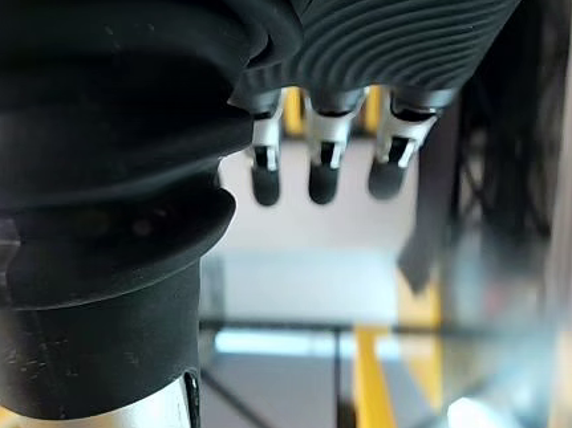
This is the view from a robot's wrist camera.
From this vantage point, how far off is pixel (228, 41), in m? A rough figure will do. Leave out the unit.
0.06
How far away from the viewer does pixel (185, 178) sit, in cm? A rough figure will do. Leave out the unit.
7
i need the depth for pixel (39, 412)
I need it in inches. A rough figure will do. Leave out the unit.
3
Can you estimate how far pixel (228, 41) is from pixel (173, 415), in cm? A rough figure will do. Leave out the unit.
7
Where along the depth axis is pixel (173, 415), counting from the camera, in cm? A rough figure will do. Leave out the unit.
8
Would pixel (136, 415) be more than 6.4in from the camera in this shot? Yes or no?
No.
